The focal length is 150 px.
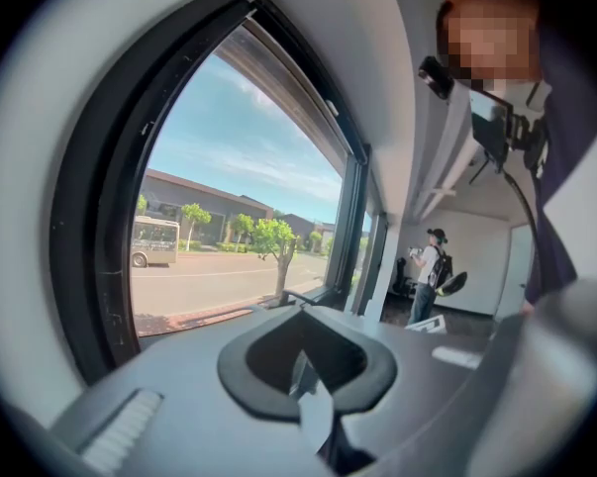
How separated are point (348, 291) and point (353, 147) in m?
0.675

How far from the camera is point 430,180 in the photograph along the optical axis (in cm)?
115.0

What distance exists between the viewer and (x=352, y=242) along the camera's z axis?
0.695 metres

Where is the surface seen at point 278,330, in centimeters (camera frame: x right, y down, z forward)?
(-1.1, 5.2, 7.7)

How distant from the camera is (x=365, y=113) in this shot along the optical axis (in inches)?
19.86

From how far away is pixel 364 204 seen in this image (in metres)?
0.707

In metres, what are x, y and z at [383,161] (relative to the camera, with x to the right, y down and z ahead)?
(0.547, -0.493, 0.828)

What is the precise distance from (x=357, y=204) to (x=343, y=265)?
310 millimetres

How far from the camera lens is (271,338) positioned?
0.234ft

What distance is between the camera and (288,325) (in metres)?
0.085

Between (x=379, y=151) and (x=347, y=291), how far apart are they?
0.803 meters

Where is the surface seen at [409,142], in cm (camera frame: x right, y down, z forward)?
(56.4, -49.1, 58.2)

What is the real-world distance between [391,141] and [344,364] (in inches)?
36.39

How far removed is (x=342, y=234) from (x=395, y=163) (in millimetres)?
626

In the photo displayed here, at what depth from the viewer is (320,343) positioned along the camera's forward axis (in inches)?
3.21

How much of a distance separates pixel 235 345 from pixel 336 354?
5.4cm

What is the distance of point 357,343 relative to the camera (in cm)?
6.0

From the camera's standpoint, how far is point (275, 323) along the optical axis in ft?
0.259
